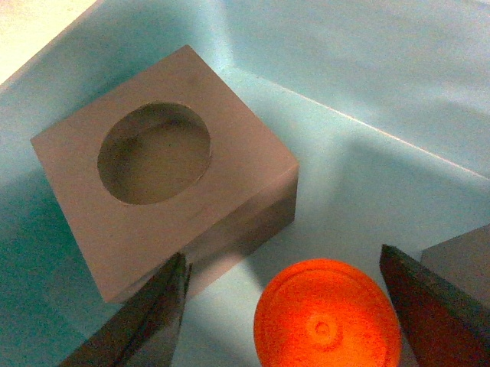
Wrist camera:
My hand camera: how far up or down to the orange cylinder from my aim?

down by 8 mm

